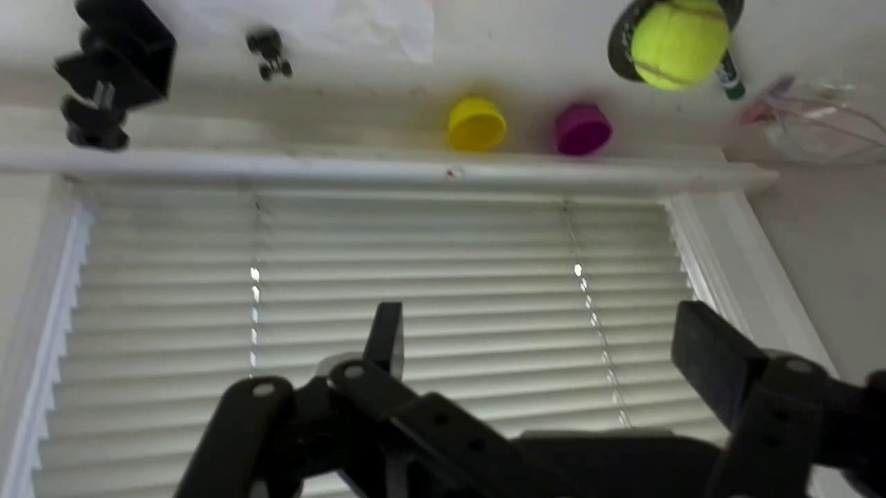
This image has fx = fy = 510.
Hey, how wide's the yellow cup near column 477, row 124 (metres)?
0.060 metres
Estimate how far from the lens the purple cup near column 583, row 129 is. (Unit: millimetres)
545 millimetres
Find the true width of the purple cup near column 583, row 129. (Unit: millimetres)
62 millimetres
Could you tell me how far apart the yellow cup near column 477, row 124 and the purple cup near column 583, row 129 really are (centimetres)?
12.0 centimetres
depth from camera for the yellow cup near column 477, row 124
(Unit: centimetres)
51.4 centimetres
